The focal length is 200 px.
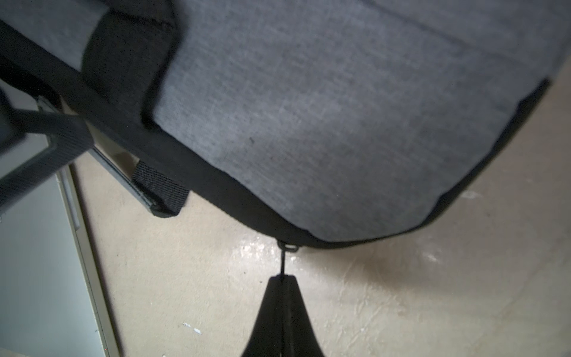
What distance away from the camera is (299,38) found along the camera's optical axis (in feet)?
0.247

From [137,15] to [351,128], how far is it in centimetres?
9.4

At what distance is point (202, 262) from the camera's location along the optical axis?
0.456 ft

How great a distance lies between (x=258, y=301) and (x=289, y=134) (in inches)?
4.18

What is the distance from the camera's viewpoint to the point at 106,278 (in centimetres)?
17.3

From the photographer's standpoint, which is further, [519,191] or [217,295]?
[217,295]

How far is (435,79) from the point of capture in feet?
0.232

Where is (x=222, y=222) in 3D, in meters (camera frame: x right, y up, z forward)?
(-0.039, -0.027, 0.129)

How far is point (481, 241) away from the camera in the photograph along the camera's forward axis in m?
0.090

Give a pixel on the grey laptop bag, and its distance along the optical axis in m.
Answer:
[340,123], 0.077 m

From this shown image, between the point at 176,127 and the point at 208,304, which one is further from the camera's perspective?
the point at 208,304

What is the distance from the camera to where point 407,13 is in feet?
0.228

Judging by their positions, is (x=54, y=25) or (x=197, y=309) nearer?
(x=54, y=25)

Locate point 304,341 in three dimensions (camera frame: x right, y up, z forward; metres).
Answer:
(0.007, -0.046, 0.060)

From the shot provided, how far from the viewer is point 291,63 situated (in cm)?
7.7

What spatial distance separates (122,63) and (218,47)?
4.2cm

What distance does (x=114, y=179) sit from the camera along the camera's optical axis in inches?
5.94

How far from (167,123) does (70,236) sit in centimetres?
15.9
